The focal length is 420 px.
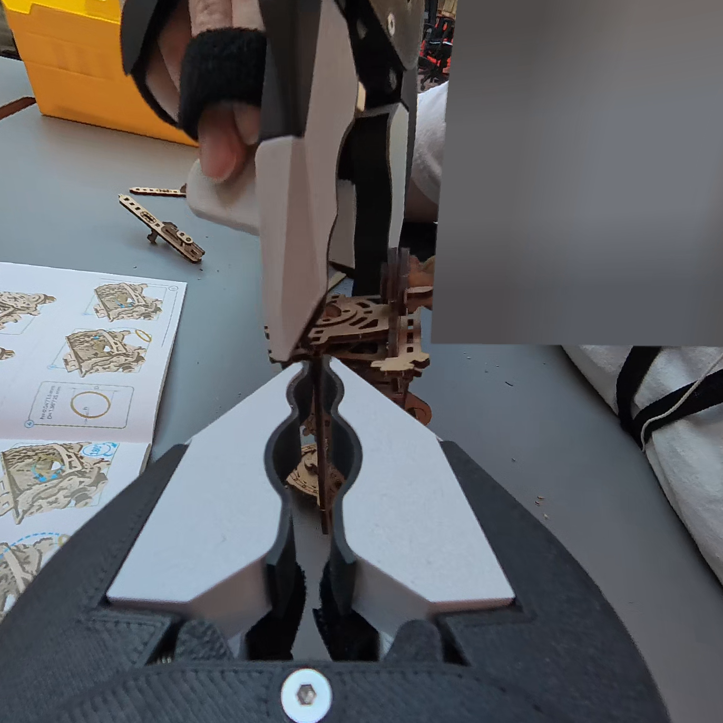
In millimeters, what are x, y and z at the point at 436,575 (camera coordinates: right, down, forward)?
(11, 35, 66)

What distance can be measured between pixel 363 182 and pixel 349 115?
0.134 ft

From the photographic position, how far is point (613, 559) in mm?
225

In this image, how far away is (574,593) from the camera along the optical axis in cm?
6.6

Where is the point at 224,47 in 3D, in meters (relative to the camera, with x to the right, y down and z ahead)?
(-0.042, -0.091, 0.131)

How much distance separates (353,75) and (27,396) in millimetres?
202

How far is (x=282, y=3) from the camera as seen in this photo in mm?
114

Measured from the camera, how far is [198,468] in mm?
84

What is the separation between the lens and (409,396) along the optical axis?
178 millimetres

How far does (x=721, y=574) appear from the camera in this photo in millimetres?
223

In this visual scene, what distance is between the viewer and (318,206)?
13.1 cm

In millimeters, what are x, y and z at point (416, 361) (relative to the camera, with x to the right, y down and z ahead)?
(17, 1, 144)

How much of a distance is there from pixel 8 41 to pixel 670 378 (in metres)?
4.895

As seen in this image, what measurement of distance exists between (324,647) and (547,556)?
124 millimetres

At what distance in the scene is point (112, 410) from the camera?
20.2cm

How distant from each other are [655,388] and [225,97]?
279 millimetres

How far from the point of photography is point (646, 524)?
24.9 centimetres
